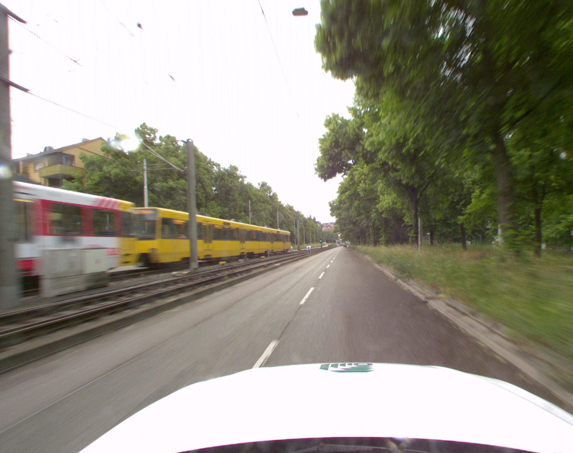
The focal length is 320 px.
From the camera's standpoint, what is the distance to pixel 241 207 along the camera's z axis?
67623 mm

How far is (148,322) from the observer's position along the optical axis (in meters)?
6.90

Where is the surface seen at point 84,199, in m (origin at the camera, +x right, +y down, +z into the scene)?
(-7.61, -0.97, 14.18)

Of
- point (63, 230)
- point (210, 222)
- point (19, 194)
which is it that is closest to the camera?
point (19, 194)

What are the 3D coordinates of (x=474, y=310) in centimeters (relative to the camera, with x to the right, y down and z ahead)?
(337, 148, 525)

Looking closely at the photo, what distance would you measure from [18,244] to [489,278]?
11.1 m

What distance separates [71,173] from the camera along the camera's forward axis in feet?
140

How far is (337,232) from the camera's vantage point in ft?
246

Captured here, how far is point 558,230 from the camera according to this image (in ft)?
75.3

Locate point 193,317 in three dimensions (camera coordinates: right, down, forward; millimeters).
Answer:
(-1840, 1862, 7057)

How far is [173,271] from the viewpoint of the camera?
787 inches

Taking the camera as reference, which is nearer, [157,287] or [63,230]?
[157,287]

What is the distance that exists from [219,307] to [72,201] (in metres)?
8.80

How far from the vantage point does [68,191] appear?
44.6 ft

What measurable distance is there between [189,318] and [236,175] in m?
60.8

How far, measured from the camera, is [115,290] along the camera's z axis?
1186cm

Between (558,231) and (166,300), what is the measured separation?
95.1ft

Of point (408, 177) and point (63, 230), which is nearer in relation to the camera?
point (408, 177)

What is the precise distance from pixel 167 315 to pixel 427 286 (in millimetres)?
6753

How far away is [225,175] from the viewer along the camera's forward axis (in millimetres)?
66929

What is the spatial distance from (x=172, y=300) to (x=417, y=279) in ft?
23.9

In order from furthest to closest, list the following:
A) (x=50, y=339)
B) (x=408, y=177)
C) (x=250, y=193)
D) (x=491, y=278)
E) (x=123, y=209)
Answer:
(x=250, y=193)
(x=123, y=209)
(x=408, y=177)
(x=50, y=339)
(x=491, y=278)

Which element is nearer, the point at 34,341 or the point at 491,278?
the point at 491,278
